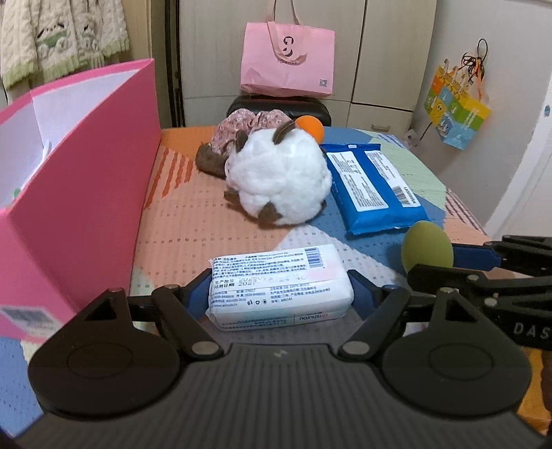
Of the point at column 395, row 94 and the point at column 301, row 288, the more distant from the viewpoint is the point at column 395, row 94.
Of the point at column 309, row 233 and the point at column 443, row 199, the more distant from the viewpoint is the point at column 443, row 199.
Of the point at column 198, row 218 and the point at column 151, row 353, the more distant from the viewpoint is the point at column 198, row 218.
